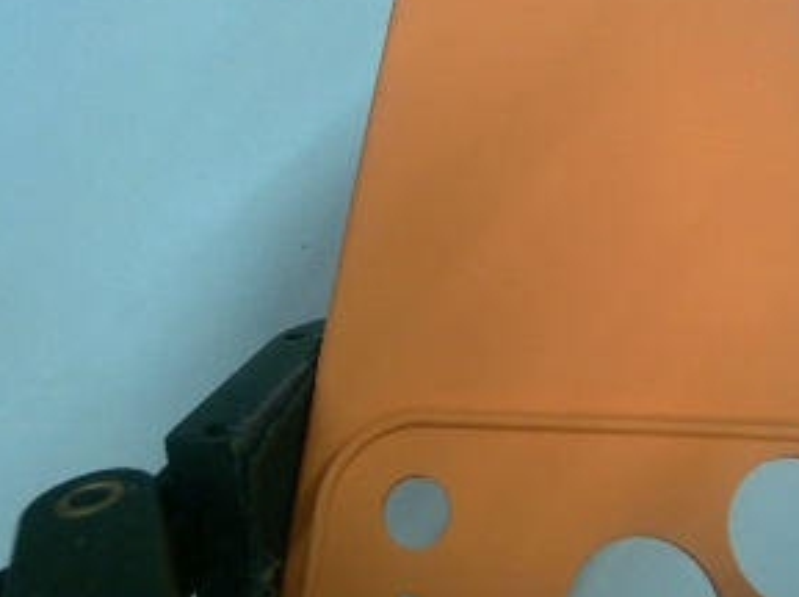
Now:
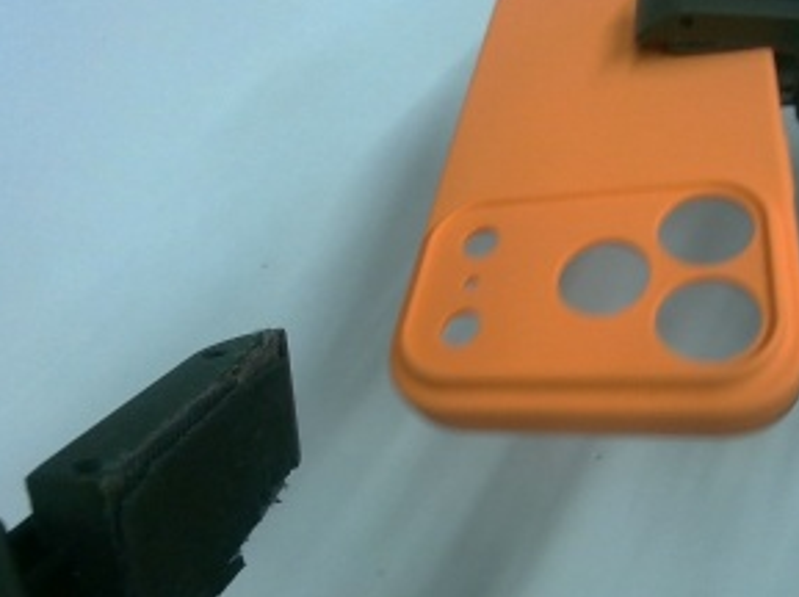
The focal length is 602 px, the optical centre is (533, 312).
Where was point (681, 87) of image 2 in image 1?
moved
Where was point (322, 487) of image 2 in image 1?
hidden
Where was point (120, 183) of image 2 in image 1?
[168, 152]
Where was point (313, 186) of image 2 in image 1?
hidden
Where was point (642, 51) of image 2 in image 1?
moved
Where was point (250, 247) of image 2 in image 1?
[302, 225]
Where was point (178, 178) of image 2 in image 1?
[229, 147]
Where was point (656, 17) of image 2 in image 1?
moved
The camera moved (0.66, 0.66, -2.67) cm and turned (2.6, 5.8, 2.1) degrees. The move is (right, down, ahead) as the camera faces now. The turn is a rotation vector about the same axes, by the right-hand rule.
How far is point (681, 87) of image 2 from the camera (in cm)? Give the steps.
Match in image 1: it moved, so can't triangulate
Estimated depth ≈ 13.1 cm
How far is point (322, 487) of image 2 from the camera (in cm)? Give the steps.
Match in image 1: hidden, so can't triangulate
Estimated depth ≈ 17.4 cm
